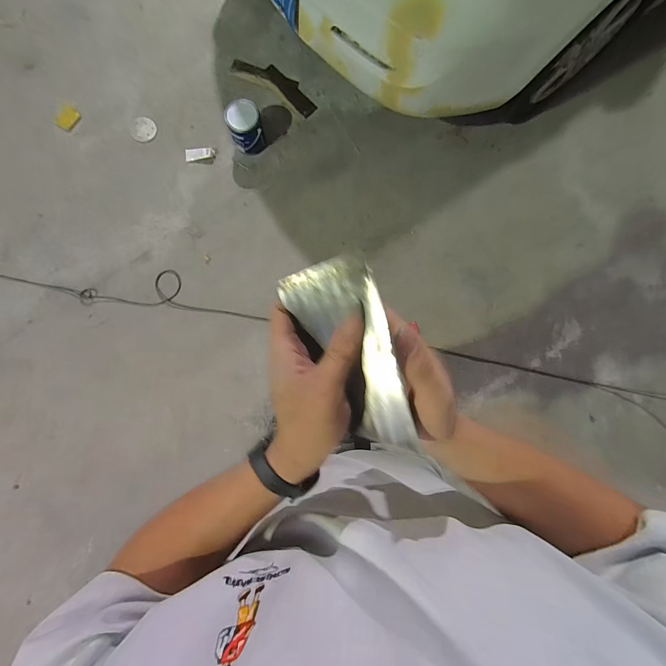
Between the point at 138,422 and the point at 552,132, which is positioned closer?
the point at 138,422

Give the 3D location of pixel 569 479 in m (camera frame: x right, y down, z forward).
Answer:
(0.204, 0.126, 0.268)

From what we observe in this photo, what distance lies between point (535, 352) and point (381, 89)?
1239mm

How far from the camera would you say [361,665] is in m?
0.17

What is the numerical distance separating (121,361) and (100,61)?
1.39 m

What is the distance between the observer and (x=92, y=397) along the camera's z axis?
1310 millimetres

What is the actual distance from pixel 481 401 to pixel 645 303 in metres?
0.89

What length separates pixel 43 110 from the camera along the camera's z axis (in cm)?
137.6

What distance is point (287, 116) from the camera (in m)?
1.46

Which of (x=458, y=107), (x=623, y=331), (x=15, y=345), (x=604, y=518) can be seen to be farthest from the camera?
(x=623, y=331)

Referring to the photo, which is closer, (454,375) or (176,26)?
(454,375)

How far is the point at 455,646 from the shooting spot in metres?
0.16

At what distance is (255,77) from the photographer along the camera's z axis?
1496mm

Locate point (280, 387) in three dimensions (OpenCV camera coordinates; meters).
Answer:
(-0.039, 0.041, 0.230)

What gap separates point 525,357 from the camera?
1.40 meters

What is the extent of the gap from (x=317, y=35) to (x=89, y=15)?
1282 millimetres

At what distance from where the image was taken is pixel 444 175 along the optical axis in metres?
1.47

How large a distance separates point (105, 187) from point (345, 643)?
73.55 inches

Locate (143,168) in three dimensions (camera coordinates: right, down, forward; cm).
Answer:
(-88.1, -76.3, 144.2)

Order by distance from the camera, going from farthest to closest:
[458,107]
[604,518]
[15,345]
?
[15,345] > [458,107] > [604,518]

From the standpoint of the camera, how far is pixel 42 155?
138.7 centimetres

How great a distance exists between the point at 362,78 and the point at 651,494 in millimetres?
2081

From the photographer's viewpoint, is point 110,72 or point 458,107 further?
point 110,72
